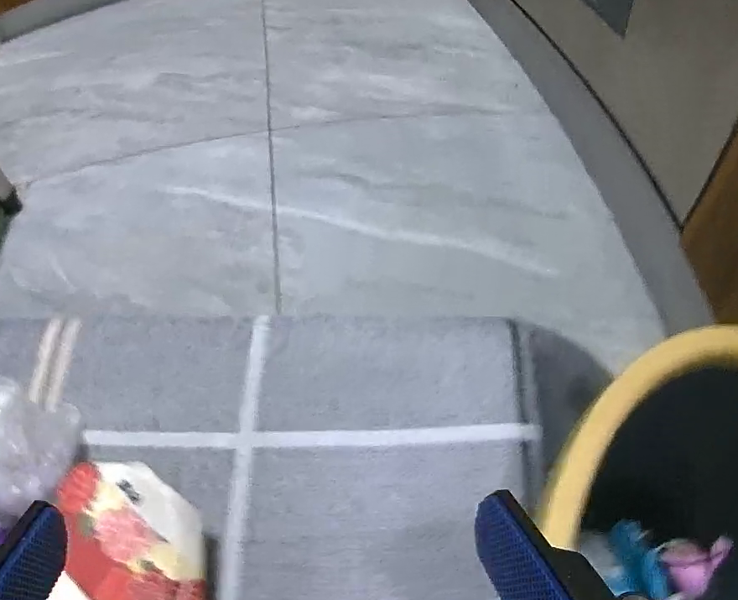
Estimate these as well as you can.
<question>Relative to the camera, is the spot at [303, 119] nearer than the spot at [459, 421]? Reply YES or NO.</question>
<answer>NO</answer>
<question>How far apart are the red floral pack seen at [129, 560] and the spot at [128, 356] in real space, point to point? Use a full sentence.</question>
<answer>The vector from the red floral pack seen at [129, 560] to the spot at [128, 356] has a length of 4.7 inches.</answer>
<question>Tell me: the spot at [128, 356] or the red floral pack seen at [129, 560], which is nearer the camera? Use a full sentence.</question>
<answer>Of the spot at [128, 356] and the red floral pack seen at [129, 560], the shallower in depth is the red floral pack seen at [129, 560].</answer>
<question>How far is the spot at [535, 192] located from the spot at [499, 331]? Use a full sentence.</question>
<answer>From the spot at [535, 192] to the spot at [499, 331] it is 17.7 inches.</answer>
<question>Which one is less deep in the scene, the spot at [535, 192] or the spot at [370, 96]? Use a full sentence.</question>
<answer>Of the spot at [370, 96] and the spot at [535, 192], the one nearer the lens is the spot at [535, 192].</answer>
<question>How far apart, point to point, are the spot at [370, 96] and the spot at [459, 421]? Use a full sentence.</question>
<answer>The distance of the spot at [370, 96] from the spot at [459, 421] is about 25.8 inches.</answer>
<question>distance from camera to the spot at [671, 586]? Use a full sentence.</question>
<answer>The camera sees the spot at [671, 586] at a depth of 11.2 inches.</answer>
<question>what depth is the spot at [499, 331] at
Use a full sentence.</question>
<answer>The camera is separated from the spot at [499, 331] by 10.5 inches.</answer>
